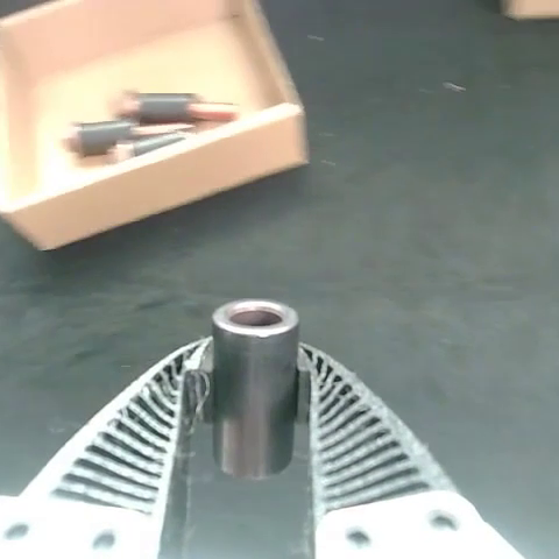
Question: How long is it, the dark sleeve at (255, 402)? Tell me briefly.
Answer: The real-world length of the dark sleeve at (255, 402) comes to approximately 4.2 cm.

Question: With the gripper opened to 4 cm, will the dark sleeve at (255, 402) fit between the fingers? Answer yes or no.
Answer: Yes

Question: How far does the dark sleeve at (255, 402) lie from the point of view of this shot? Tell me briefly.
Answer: Measured from the camera, the dark sleeve at (255, 402) is 11.8 cm away.

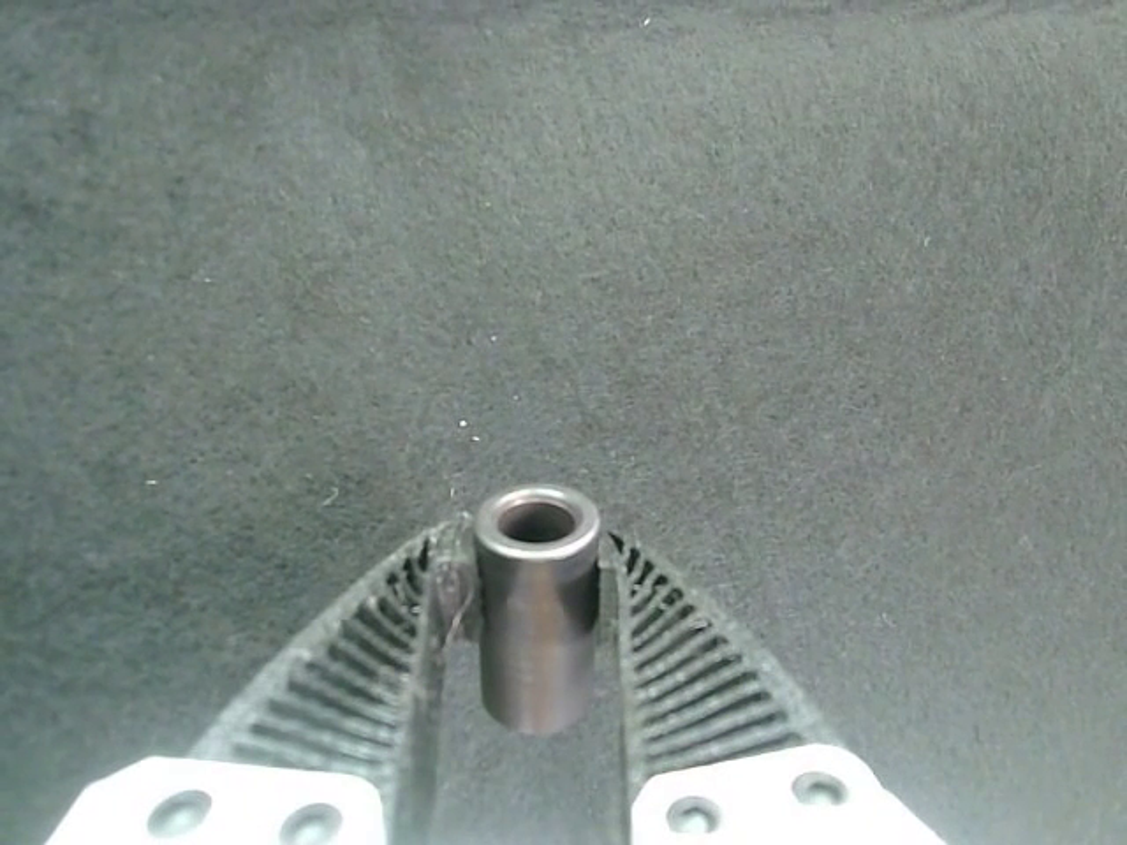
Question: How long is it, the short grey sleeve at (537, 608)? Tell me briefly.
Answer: The real-world length of the short grey sleeve at (537, 608) comes to approximately 4.1 cm.

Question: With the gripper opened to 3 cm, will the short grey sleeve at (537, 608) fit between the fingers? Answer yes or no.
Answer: Yes

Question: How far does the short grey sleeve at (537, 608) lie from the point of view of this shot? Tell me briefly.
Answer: Measured from the camera, the short grey sleeve at (537, 608) is 11.9 cm away.

